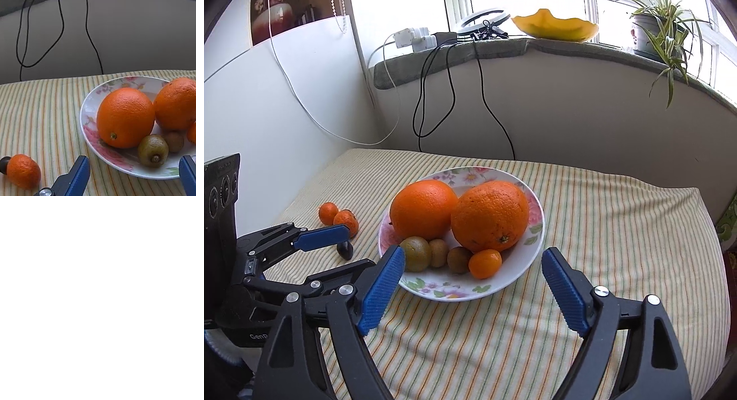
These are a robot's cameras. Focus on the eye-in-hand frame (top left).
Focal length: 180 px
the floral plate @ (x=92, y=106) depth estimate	22.9 cm
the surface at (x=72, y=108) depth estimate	26.5 cm
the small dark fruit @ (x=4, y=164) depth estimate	16.8 cm
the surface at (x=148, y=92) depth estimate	26.4 cm
